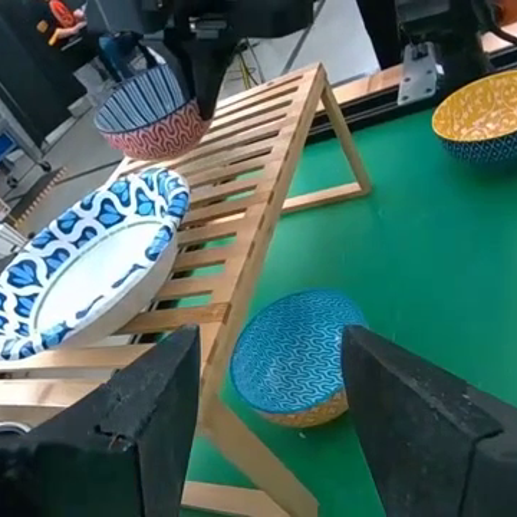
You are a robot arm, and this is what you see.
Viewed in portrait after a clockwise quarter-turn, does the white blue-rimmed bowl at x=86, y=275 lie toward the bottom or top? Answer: top
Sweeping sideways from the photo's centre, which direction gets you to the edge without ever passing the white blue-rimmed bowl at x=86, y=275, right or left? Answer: right
